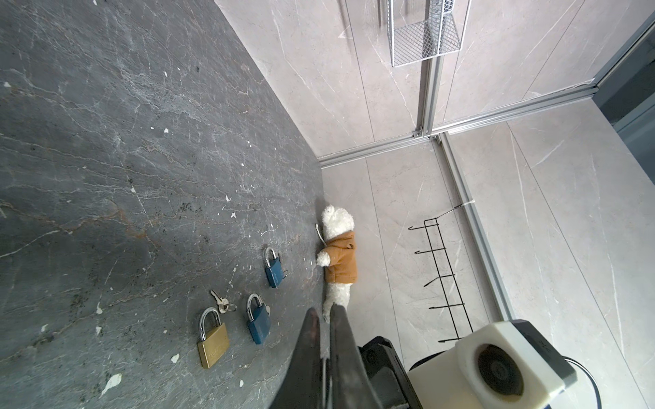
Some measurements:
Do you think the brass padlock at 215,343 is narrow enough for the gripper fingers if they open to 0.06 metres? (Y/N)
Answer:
Y.
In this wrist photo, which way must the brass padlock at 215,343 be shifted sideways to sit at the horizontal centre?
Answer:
right
